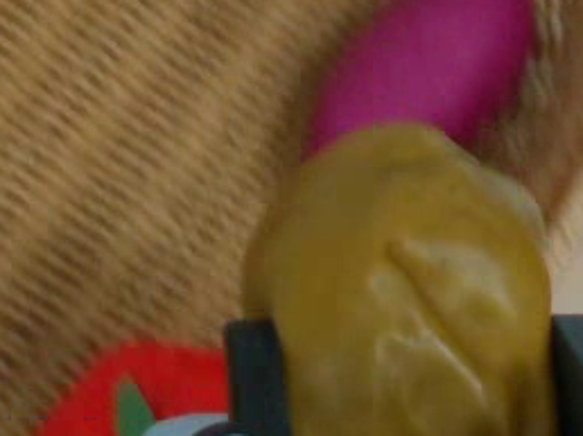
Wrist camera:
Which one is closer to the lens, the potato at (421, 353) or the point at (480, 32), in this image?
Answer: potato at (421, 353)
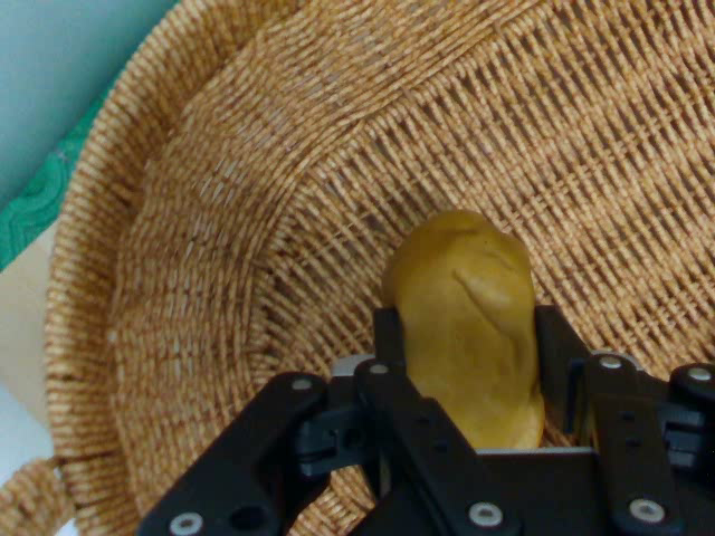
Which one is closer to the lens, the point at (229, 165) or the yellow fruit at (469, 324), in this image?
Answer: yellow fruit at (469, 324)
